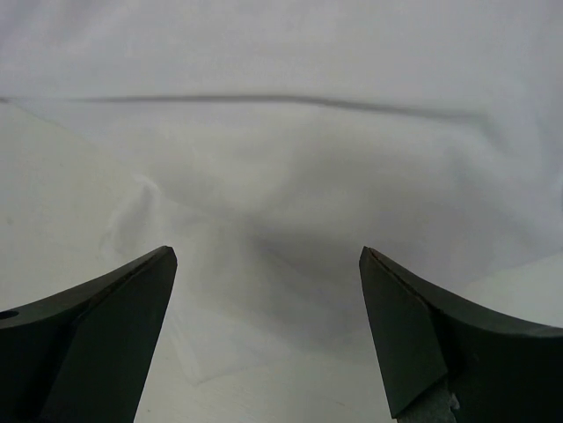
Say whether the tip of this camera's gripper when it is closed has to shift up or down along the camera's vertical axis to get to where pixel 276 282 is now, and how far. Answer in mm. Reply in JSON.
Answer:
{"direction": "down", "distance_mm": 28}

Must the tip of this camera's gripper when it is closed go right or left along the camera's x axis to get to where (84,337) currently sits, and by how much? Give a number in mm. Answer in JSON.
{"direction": "left", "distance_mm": 40}

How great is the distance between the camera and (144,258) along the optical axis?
0.123 metres

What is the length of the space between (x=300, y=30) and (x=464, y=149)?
0.111 metres

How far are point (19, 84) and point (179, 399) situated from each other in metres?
0.271

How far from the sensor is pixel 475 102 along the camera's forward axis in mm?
180

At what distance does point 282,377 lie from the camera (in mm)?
260

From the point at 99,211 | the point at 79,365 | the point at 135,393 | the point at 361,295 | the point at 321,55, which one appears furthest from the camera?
the point at 99,211

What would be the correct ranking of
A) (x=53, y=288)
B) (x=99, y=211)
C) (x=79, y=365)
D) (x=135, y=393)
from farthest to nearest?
(x=53, y=288), (x=99, y=211), (x=135, y=393), (x=79, y=365)

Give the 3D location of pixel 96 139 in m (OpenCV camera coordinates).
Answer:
(-0.128, -0.053, 0.236)

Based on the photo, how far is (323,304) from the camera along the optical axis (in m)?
0.234

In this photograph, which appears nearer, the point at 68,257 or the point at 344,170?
the point at 344,170

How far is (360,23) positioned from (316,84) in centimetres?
3.8

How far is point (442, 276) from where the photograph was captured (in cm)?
21.0

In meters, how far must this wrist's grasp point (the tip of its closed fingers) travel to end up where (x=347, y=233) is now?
0.082

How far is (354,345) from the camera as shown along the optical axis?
23.8 cm

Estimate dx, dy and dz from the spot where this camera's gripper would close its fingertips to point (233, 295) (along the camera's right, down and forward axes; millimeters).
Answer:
(-28, 40, 99)

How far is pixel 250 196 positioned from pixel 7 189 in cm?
20.0

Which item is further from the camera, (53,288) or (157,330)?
(53,288)

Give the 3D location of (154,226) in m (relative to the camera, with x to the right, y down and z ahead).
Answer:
(-0.091, 0.007, 0.246)

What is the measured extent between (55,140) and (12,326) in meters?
0.227

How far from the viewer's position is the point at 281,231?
0.226 metres

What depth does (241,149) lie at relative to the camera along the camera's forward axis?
0.215 m

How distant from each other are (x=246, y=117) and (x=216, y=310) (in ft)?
0.460

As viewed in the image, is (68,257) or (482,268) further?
(68,257)

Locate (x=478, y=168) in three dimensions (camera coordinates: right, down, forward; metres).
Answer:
(0.108, -0.027, 0.189)

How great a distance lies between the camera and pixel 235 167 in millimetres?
220
